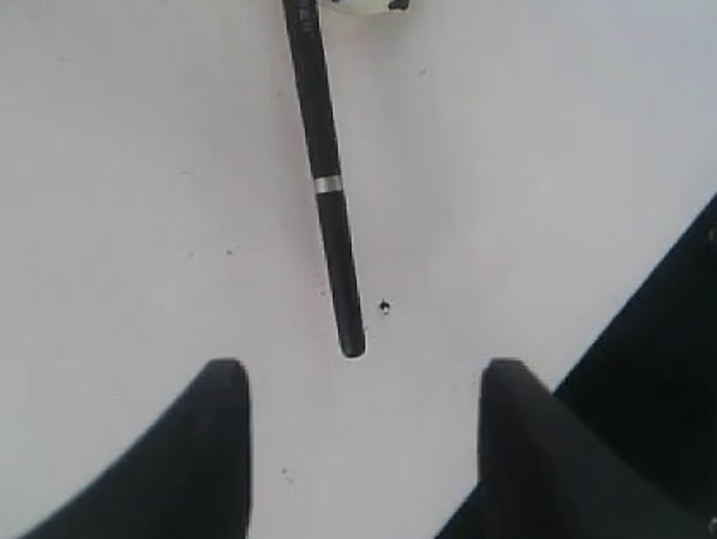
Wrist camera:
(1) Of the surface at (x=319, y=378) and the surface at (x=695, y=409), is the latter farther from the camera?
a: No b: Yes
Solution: b
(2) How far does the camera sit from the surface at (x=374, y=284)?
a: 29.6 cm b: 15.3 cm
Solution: a
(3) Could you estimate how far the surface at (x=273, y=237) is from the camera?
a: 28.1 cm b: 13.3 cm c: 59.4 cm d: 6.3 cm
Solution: a
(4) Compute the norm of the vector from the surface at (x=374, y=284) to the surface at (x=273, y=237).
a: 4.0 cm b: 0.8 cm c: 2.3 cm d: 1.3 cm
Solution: a
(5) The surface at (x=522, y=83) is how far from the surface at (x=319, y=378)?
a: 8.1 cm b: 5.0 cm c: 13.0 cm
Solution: c
